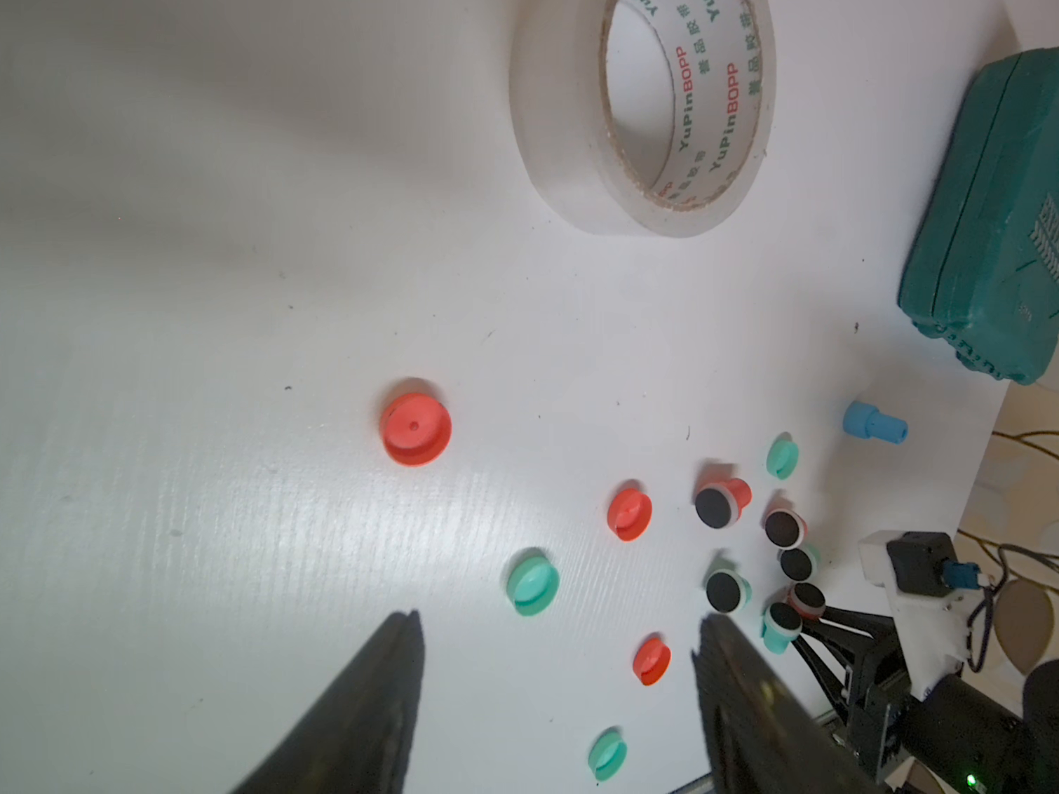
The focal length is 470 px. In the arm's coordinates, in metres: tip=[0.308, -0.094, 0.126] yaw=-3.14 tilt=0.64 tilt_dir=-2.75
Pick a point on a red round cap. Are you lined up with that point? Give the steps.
Red round cap: at (415, 424)
Going straight down, the gripper lands at: (402, 453)
Error right in the image: about 0.006 m
Error up in the image: about 0.010 m
Image right, in the arm's axes = (cos(yaw), sin(yaw)) = (cos(-3.14), sin(-3.14)) = (-1.000, -0.002)
Image up, in the arm's axes = (-sin(yaw), cos(yaw)) = (0.002, -1.000)
Move = error right * image right + error up * image up = 0.006 * (-1.000, -0.002) + 0.010 * (0.002, -1.000) = (-0.006, -0.010) m
New position = tip + move = (0.308, -0.094) + (-0.006, -0.010) = (0.302, -0.104) m
Distance to move = sqrt((-0.006)^2 + (-0.010)^2) = 0.012 m
Lined up (within 0.02 m)? 0.012 < 0.02, so yes
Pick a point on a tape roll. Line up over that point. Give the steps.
Tape roll: at (616, 187)
Going straight down, the gripper lands at: (402, 453)
Error right in the image: about 0.066 m
Error up in the image: about 0.091 m
Image right, in the arm's axes = (cos(yaw), sin(yaw)) = (cos(-3.14), sin(-3.14)) = (-1.000, -0.002)
Image up, in the arm's axes = (-sin(yaw), cos(yaw)) = (0.002, -1.000)
Move = error right * image right + error up * image up = 0.066 * (-1.000, -0.002) + 0.091 * (0.002, -1.000) = (-0.066, -0.091) m
New position = tip + move = (0.308, -0.094) + (-0.066, -0.091) = (0.242, -0.185) m
Distance to move = sqrt((-0.066)^2 + (-0.091)^2) = 0.112 m
Lined up to begin with (within 0.02 m)? 0.112 >= 0.02, so no
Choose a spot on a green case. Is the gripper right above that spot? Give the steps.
Green case: at (1013, 219)
Going straight down, the gripper lands at: (402, 453)
Error right in the image: about 0.422 m
Error up in the image: about 0.089 m
Image right, in the arm's axes = (cos(yaw), sin(yaw)) = (cos(-3.14), sin(-3.14)) = (-1.000, -0.002)
Image up, in the arm's axes = (-sin(yaw), cos(yaw)) = (0.002, -1.000)
Move = error right * image right + error up * image up = 0.422 * (-1.000, -0.002) + 0.089 * (0.002, -1.000) = (-0.422, -0.090) m
New position = tip + move = (0.308, -0.094) + (-0.422, -0.090) = (-0.114, -0.184) m
Distance to move = sqrt((-0.422)^2 + (-0.090)^2) = 0.431 m
Lined up (within 0.02 m)? 0.431 >= 0.02, so no
